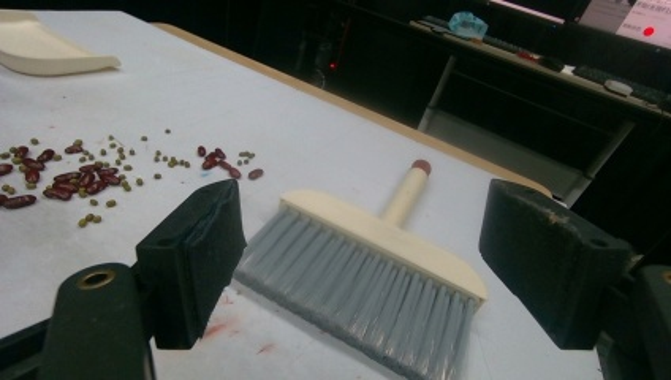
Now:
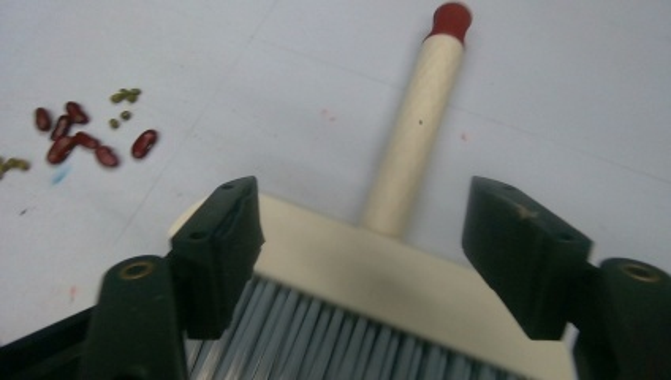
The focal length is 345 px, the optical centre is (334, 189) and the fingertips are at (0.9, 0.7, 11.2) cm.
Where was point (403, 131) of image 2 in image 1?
[398, 196]
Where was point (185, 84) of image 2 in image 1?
[279, 159]
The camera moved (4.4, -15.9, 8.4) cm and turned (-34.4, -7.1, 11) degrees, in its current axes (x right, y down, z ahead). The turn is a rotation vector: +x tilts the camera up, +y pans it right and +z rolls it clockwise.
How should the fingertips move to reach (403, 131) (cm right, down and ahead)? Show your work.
Same point in image 1: (398, 196)
Lens distortion: small
Without the rotation = (398, 196) rotated by (34.4, 7.1, -11) degrees = (440, -62)
Shift in y = -62 − 131 = -193 px
Pixels from centre = -62 − 189 = -251 px
Depth = (focal length × move down − pixels from centre × move ahead) / shift = (345 × (-15.9) − (-251) × 8.4) / (-193) = (-5485.5 − (-2108.4)) / (-193) = -3377.1 / (-193) = 17.5 cm
Right of the camera = (x − centre x) × depth / focal length = (403 − 334) × 17.5 / 345 = 3.5 cm
Down from the camera = (y − centre y) × depth / focal length = (131 − 189) × 17.5 / 345 = -2.9 cm
Offset = (right, down, depth) − fingertips = (3.5, -2.9, 17.5) − (0.9, 0.7, 11.2) = (2.6, -3.6, 6.3) cm
Between the fingers? no
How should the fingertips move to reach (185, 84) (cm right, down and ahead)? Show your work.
Same point in image 1: (279, 159)
Lens distortion: small
Without the rotation = (279, 159) rotated by (34.4, 7.1, -11) degrees = (285, -79)
Shift in y = -79 − 84 = -163 px
Pixels from centre = -79 − 189 = -268 px
Depth = (focal length × move down − pixels from centre × move ahead) / shift = (345 × (-15.9) − (-268) × 8.4) / (-163) = (-5485.5 − (-2251.2)) / (-163) = -3234.3 / (-163) = 19.8 cm
Right of the camera = (x − centre x) × depth / focal length = (185 − 334) × 19.8 / 345 = -8.6 cm
Down from the camera = (y − centre y) × depth / focal length = (84 − 189) × 19.8 / 345 = -6.0 cm
Offset = (right, down, depth) − fingertips = (-8.6, -6.0, 19.8) − (0.9, 0.7, 11.2) = (-9.5, -6.7, 8.6) cm
Between the fingers? no
